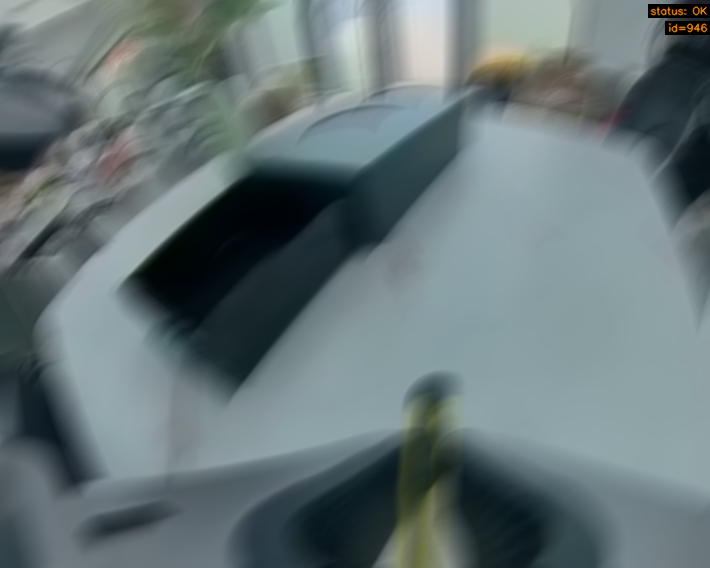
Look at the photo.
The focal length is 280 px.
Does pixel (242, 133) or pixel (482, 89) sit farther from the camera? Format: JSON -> {"estimate": "pixel (482, 89)"}
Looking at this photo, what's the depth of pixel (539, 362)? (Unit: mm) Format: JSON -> {"estimate_mm": 135}
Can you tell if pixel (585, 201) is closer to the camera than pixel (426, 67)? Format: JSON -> {"estimate": true}
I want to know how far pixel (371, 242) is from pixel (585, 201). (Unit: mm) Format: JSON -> {"estimate_mm": 228}
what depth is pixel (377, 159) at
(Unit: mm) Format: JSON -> {"estimate_mm": 193}
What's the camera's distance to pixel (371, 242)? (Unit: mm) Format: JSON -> {"estimate_mm": 223}
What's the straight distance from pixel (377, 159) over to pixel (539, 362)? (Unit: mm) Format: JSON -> {"estimate_mm": 174}
